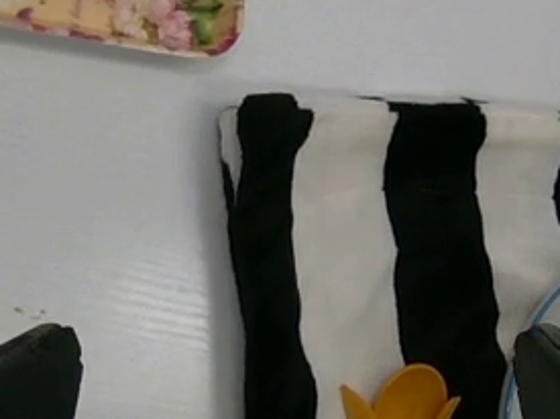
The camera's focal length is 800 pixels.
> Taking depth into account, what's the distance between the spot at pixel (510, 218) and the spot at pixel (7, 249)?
25.8 centimeters
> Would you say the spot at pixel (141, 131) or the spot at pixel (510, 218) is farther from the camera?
the spot at pixel (510, 218)
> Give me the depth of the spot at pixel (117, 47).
35.1 centimeters
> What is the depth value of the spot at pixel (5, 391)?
11.8 centimeters
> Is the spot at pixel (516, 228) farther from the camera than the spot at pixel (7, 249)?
yes
